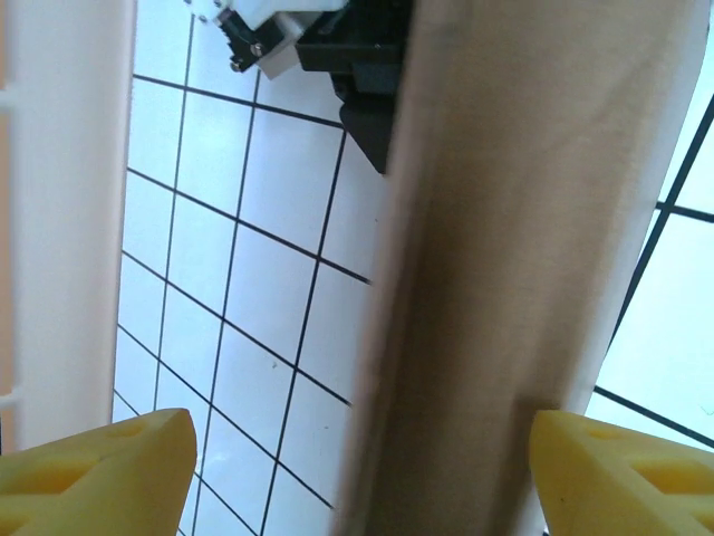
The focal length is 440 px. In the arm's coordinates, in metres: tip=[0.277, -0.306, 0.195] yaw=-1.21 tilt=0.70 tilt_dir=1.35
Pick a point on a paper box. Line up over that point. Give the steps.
Paper box: pixel (502, 247)
Spot straight below the gripper: (396, 408)
Offset right in the picture ≈ 0.021 m
Offset up in the picture ≈ 0.039 m
Picture right, in the arm's axes = (cos(yaw), sin(yaw)) = (cos(-1.21), sin(-1.21)) = (0.353, -0.936)
Picture up, in the arm's axes = (-sin(yaw), cos(yaw)) = (0.936, 0.353)
Move = offset right · picture right + offset up · picture up = 0.021 · (0.353, -0.936) + 0.039 · (0.936, 0.353) = (0.044, -0.006) m
Goal = tip + move = (0.277, -0.306) + (0.044, -0.006) = (0.321, -0.312) m
Distance to move = √(0.044² + (-0.006)²) = 0.044 m
Lined up before the move (within 0.02 m)? 0.044 ≥ 0.02, so no
